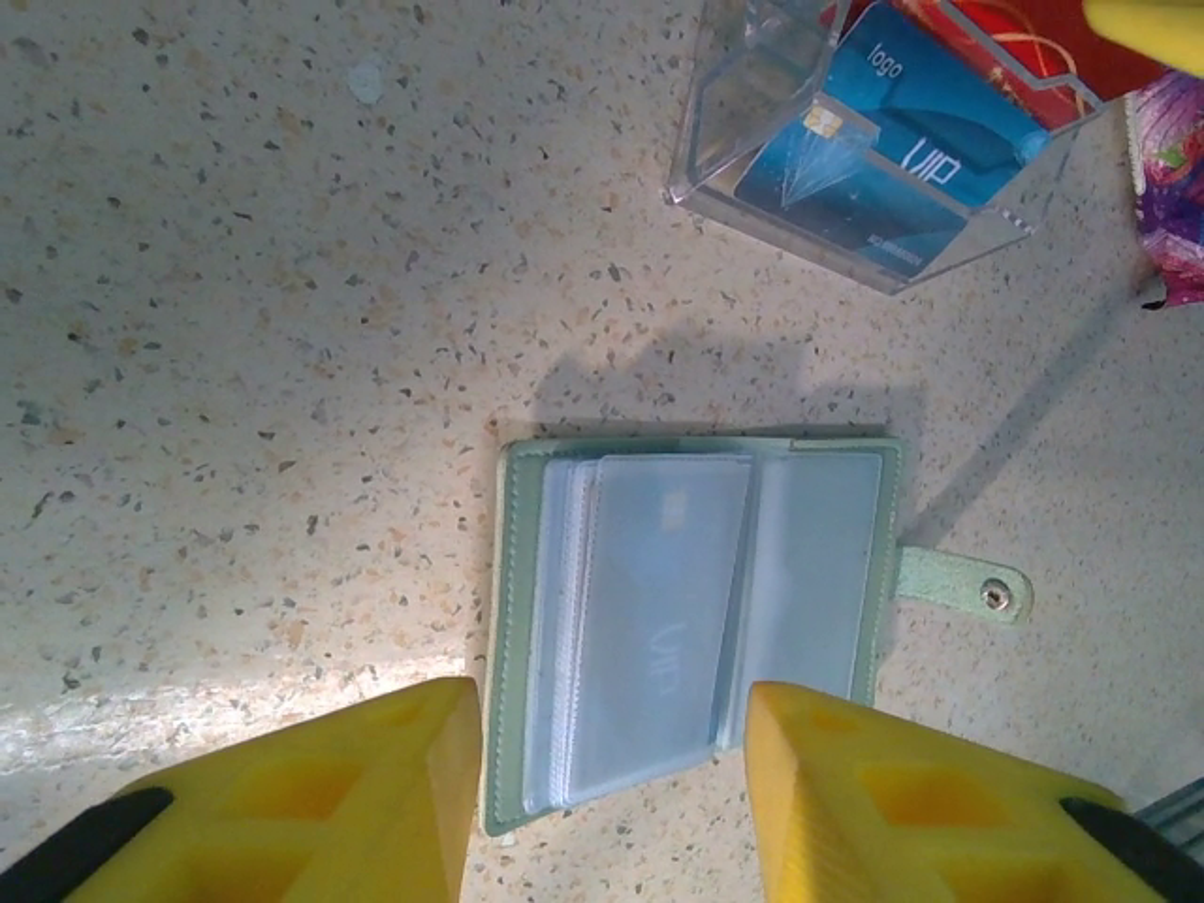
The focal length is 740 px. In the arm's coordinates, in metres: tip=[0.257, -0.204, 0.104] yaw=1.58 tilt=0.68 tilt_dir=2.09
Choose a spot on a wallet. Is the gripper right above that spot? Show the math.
Wallet: at (700, 751)
Going straight down, the gripper lands at: (380, 544)
Offset right in the image ≈ 0.089 m
Offset up in the image ≈ -0.076 m
Image right, in the arm's axes = (cos(yaw), sin(yaw)) = (cos(1.58), sin(1.58)) = (-0.009, 1.000)
Image up, in the arm's axes = (-sin(yaw), cos(yaw)) = (-1.000, -0.009)
Move = offset right × image right + offset up × image up = 0.089 × (-0.009, 1.000) + (-0.076) × (-1.000, -0.009) = (0.075, 0.090) m
Goal = tip + move = (0.257, -0.204) + (0.075, 0.090) = (0.332, -0.114) m
Length of the move = √(0.075² + 0.090²) = 0.117 m
Lined up (within 0.02 m)? 0.117 ≥ 0.02, so no
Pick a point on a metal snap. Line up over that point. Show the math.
Metal snap: at (994, 597)
Going straight down, the gripper lands at: (380, 544)
Offset right in the image ≈ 0.201 m
Offset up in the image ≈ -0.043 m
Image right, in the arm's axes = (cos(yaw), sin(yaw)) = (cos(1.58), sin(1.58)) = (-0.009, 1.000)
Image up, in the arm's axes = (-sin(yaw), cos(yaw)) = (-1.000, -0.009)
Move = offset right × image right + offset up × image up = 0.201 × (-0.009, 1.000) + (-0.043) × (-1.000, -0.009) = (0.041, 0.201) m
Goal = tip + move = (0.257, -0.204) + (0.041, 0.201) = (0.298, -0.003) m
Length of the move = √(0.041² + 0.201²) = 0.205 m
Lined up already (within 0.02 m)? 0.205 ≥ 0.02, so no
